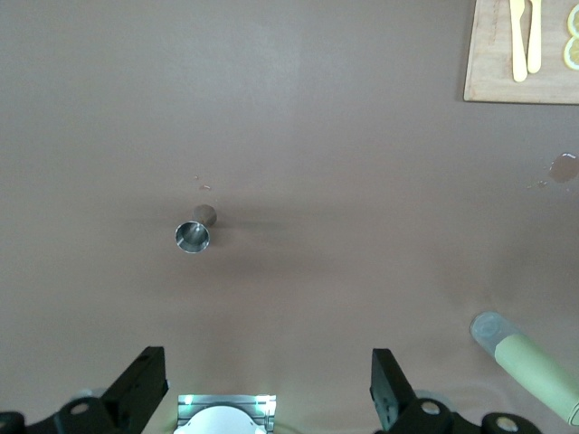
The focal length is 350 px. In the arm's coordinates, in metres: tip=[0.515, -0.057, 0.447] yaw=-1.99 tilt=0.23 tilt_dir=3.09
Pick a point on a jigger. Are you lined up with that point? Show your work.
Jigger: at (192, 234)
Spot straight below the gripper: (263, 179)
Offset right in the image ≈ -0.106 m
Offset up in the image ≈ -0.058 m
Image right, in the arm's axes = (cos(yaw), sin(yaw)) = (cos(-1.99), sin(-1.99)) = (-0.407, -0.913)
Image up, in the arm's axes = (-sin(yaw), cos(yaw)) = (0.913, -0.407)
Move = offset right · image right + offset up · image up = -0.106 · (-0.407, -0.913) + (-0.058) · (0.913, -0.407) = (-0.010, 0.120) m
Target = tip + move = (0.515, -0.057) + (-0.010, 0.120) = (0.505, 0.063) m
Length of the move = √((-0.010)² + 0.120²) = 0.120 m
Lined up (within 0.02 m)? 0.120 ≥ 0.02, so no
